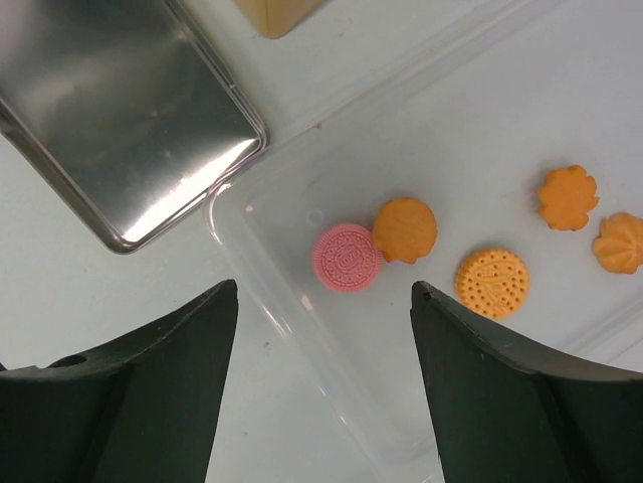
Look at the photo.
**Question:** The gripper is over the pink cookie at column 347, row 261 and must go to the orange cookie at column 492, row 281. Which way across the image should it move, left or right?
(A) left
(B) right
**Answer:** B

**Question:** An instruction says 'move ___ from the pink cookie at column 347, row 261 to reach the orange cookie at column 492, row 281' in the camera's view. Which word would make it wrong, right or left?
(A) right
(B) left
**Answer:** B

